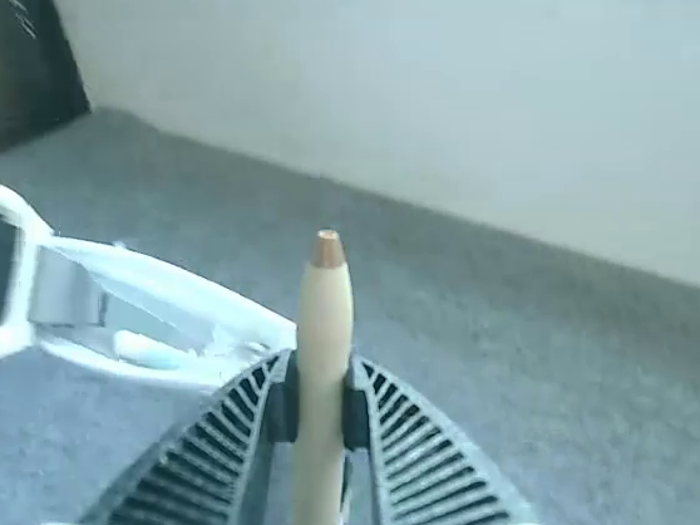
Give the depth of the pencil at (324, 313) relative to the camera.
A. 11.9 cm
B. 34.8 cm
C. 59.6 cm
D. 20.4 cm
A
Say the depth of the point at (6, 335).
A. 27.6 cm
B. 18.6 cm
B
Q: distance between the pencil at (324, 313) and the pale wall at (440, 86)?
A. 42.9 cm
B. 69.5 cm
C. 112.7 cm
A
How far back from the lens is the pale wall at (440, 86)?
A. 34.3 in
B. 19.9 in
B
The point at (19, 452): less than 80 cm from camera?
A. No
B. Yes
B
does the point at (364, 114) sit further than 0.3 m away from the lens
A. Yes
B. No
A
